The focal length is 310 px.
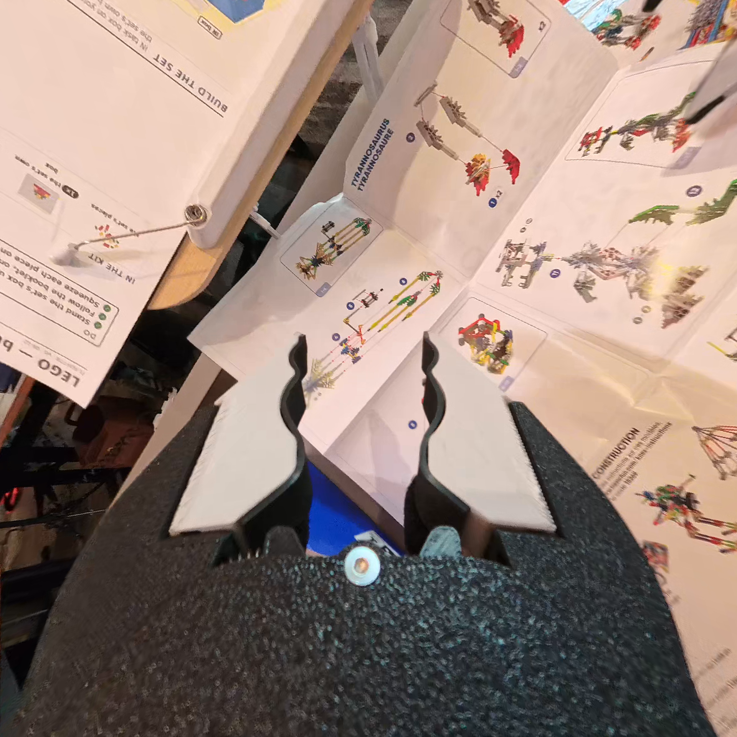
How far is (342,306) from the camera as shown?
26.2 centimetres

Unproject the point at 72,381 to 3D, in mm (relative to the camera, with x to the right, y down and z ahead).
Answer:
(-195, 9, 204)

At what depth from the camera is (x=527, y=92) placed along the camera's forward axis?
0.769 ft

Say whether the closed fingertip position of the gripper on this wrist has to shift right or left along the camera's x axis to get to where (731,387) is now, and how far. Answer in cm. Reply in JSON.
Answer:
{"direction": "right", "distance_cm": 20.0}

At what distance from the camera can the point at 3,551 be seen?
2.78 meters

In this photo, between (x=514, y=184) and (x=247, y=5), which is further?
(x=514, y=184)

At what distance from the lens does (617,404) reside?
7.74 inches

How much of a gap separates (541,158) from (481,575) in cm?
30.5

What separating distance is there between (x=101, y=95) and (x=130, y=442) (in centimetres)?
216.4

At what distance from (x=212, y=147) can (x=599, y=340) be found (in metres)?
0.27

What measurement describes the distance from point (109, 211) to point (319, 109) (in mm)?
2107

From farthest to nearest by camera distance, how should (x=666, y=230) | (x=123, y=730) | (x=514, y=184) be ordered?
(x=514, y=184) > (x=666, y=230) > (x=123, y=730)

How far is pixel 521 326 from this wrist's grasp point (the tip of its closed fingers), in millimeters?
145

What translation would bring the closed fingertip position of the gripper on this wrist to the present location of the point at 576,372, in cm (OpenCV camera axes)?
(14.2, 1.8, 6.0)

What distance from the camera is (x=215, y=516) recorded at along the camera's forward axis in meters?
0.06

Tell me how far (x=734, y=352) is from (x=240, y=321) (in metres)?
0.32

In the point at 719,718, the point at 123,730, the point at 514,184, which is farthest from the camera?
the point at 514,184

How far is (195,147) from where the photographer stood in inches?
7.17

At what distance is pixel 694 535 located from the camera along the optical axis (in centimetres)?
16.7

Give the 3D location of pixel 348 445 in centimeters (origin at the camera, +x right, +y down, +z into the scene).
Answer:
(-1.6, 5.9, 23.8)

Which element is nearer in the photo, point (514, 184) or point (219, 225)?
point (219, 225)

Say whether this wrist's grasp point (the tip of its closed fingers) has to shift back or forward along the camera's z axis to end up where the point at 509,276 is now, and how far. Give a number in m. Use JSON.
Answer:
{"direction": "forward", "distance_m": 0.097}

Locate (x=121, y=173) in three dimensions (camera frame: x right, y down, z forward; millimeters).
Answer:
(-145, -114, 181)

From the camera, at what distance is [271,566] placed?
51 mm

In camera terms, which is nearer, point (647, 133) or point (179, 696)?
point (179, 696)

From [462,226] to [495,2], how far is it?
14.9cm

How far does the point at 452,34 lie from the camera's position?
0.23 metres
